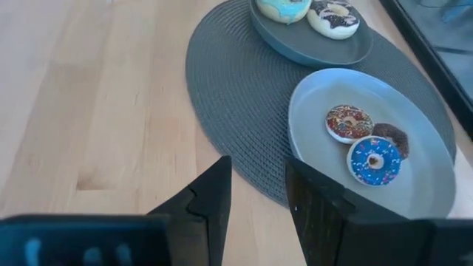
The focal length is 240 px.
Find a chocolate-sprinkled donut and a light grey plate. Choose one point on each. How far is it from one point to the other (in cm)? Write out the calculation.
Chocolate-sprinkled donut: at (385, 130), depth ≈ 26.4 cm
Light grey plate: at (417, 196), depth ≈ 25.2 cm
Offset in the image plane ≈ 7.5 cm
Depth offset = 26.4 - 25.2 = 1.2 cm
Total distance = sqrt(offset in the image plane^2 + depth offset^2) = sqrt(7.5^2 + 1.2^2) = 7.6 cm
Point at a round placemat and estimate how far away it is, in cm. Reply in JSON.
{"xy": [244, 78], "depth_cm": 28.5}
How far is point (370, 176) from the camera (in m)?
0.23
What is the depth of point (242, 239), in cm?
19.6
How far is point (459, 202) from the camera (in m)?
0.27
